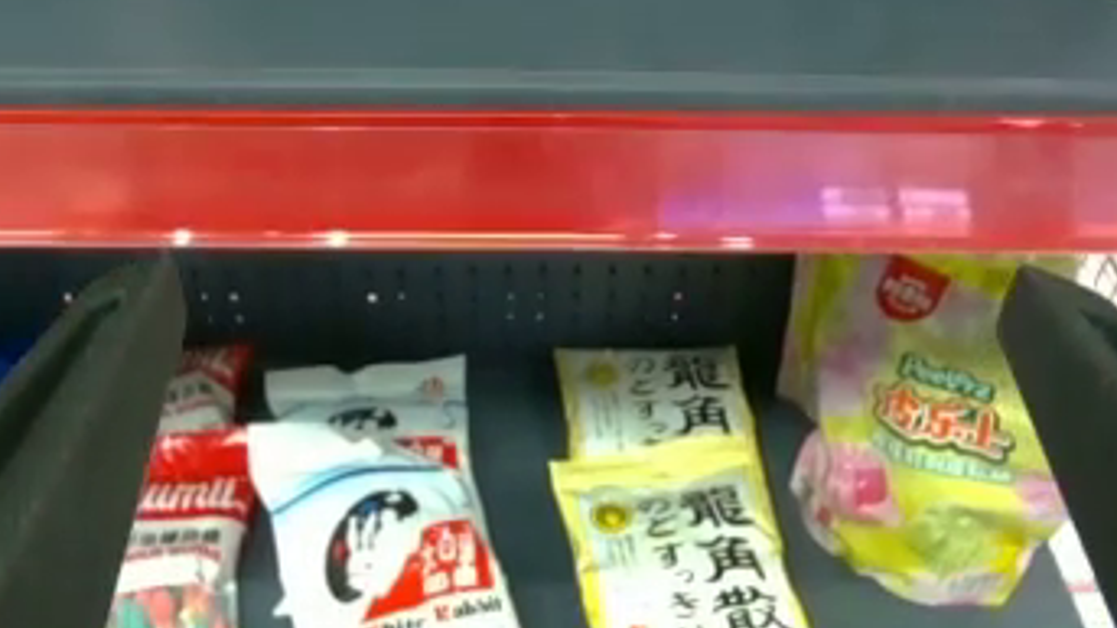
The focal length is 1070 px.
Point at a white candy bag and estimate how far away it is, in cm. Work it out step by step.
Position in the image: (395, 584)
Edges: (285, 601), (485, 545)
Apparent span = √((485 − 285)² + (601 − 545)²) = 208 px
True span ≈ 11.4 cm
Depth = focal length × true span ÷ apparent span = 1070 × 11.4 ÷ 208 = 58.6 cm
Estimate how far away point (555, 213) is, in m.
0.301
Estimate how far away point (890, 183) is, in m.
0.301
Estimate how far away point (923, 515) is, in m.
0.593
